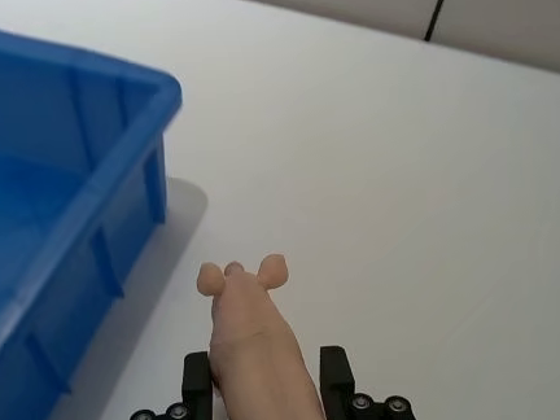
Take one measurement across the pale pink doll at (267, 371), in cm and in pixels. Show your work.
True size ~ 2.8 cm
Opposite edges: (216, 387), (304, 360)
Size in pixels = sqrt((304 - 216)**2 + (387 - 360)**2) = 92 px
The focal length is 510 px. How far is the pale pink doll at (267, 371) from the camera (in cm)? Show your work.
Depth = focal length * true size / size in pixels = 510 * 2.8 / 92 = 15.5 cm
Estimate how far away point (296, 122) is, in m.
0.323
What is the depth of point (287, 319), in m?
0.232
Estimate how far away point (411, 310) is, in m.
0.240
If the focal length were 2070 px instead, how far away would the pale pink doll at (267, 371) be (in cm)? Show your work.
Depth = focal length * true size / size in pixels = 2070 * 2.8 / 92 = 63.0 cm
